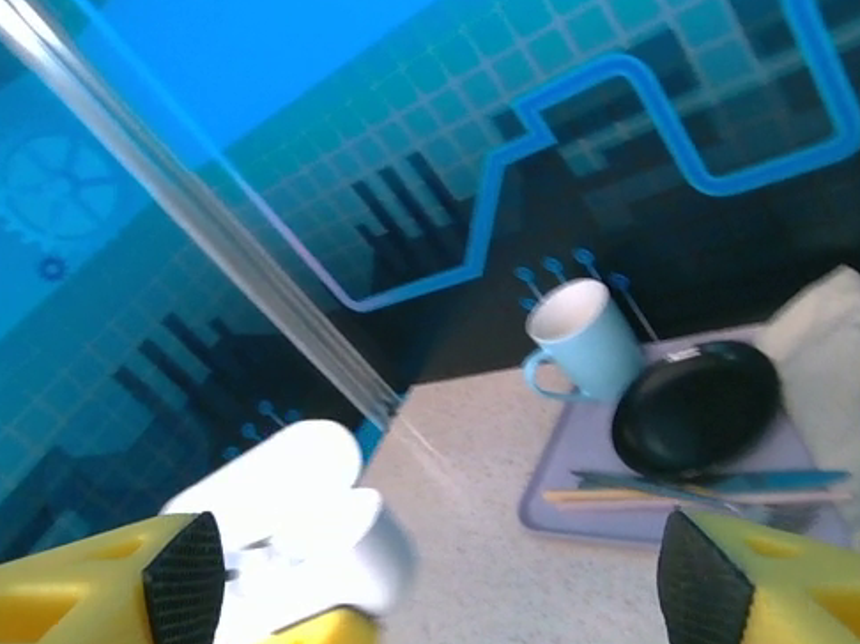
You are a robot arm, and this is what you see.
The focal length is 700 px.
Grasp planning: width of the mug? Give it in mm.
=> about 100 millimetres
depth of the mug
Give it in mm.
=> about 684 millimetres
